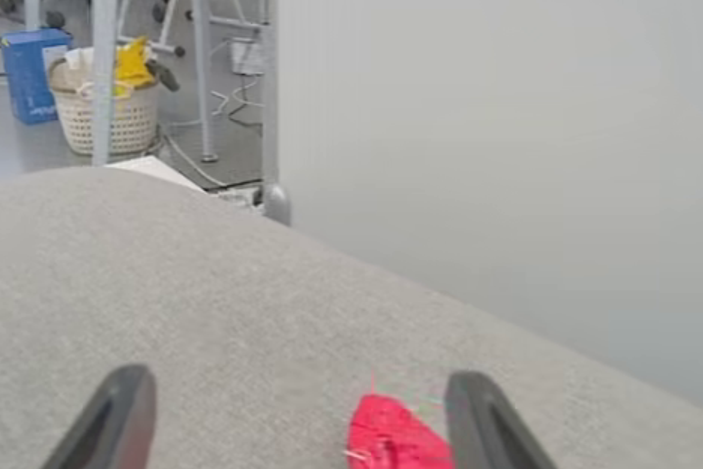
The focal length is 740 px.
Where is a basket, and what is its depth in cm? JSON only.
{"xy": [137, 101], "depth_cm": 157.6}
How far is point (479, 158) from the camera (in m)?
0.642
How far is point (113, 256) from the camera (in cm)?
46.8
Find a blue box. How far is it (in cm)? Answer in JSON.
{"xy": [30, 48], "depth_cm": 173.4}
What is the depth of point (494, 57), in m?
0.593
